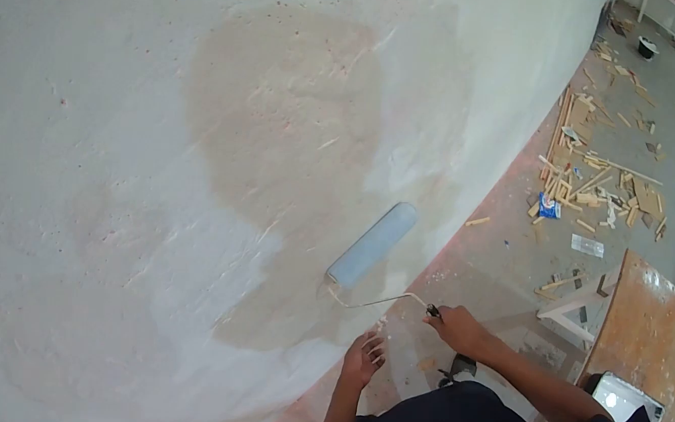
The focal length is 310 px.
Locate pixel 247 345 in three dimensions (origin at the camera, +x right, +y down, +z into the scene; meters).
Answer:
(-0.187, 0.273, 0.577)

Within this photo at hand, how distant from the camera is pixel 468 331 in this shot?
437mm

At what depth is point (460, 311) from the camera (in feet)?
1.601

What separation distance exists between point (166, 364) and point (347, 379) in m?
0.330

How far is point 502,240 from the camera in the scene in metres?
1.446

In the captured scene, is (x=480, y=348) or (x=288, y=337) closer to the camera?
(x=480, y=348)

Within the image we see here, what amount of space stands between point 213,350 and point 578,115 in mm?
2408

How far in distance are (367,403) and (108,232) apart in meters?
1.355

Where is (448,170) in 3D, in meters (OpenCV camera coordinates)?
(0.307, -0.115, 0.821)

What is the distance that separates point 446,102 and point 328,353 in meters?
0.939

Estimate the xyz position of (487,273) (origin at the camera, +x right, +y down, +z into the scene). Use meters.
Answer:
(0.746, 0.299, 1.397)

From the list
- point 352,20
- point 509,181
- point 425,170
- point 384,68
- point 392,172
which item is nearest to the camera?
point 352,20

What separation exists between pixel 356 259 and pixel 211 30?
0.522 meters

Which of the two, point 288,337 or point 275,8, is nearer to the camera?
point 275,8

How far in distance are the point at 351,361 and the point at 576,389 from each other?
1.424ft

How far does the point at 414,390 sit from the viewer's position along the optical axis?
123.3cm

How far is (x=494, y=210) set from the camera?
150.7cm

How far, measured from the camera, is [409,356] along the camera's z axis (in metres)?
1.316

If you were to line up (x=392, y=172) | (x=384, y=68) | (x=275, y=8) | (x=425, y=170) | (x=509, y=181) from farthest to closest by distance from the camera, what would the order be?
(x=509, y=181)
(x=425, y=170)
(x=392, y=172)
(x=384, y=68)
(x=275, y=8)

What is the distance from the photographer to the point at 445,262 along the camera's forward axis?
4.770 ft

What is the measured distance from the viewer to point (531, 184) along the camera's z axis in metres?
1.507

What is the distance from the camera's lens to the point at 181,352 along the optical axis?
1.368 ft

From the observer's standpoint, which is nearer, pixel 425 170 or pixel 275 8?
pixel 275 8
